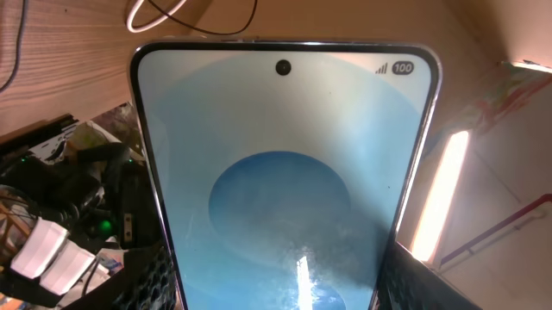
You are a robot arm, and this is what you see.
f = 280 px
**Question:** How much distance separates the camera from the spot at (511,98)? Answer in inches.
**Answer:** 90.2 inches

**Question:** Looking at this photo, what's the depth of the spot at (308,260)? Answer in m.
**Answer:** 0.088 metres

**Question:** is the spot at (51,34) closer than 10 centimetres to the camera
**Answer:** No

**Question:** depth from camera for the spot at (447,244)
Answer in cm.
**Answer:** 217.1 centimetres

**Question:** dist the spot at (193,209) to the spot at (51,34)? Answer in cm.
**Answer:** 41.5 centimetres

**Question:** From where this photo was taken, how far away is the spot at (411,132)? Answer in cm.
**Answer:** 6.8 centimetres

